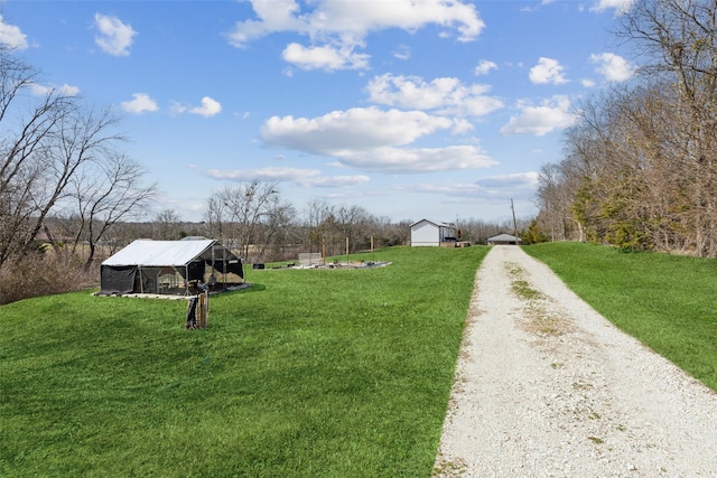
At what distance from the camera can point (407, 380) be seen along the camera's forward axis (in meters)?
7.05

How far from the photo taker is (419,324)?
11.1 metres

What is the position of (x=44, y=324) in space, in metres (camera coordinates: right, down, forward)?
(-10.47, 2.84, 13.48)

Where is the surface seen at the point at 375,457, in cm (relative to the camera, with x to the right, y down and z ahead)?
(20, 250, 464)

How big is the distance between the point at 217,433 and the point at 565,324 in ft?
28.6

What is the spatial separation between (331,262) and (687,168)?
2287 centimetres

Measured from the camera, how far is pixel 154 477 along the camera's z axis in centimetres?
441

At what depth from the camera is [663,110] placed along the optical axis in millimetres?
16688

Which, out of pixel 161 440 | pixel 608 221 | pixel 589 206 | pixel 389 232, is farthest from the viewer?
pixel 389 232

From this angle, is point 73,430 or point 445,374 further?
point 445,374

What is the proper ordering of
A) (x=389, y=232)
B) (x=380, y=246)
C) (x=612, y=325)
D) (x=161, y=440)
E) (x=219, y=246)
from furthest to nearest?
(x=389, y=232) > (x=380, y=246) > (x=219, y=246) > (x=612, y=325) > (x=161, y=440)

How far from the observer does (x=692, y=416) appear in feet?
17.7

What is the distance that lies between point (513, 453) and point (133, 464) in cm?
440

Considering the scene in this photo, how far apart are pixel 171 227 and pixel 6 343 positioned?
167ft

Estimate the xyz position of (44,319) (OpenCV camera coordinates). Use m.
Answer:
(-11.02, 2.83, 14.19)

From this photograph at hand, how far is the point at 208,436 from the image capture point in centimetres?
529

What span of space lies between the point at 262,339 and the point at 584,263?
1914cm

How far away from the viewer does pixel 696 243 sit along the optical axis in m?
22.3

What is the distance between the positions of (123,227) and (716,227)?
177 feet

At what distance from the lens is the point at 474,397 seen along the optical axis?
6277 millimetres

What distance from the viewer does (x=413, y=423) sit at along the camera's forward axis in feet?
17.8

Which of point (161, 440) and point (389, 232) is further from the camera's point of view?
point (389, 232)

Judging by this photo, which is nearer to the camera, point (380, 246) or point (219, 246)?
point (219, 246)
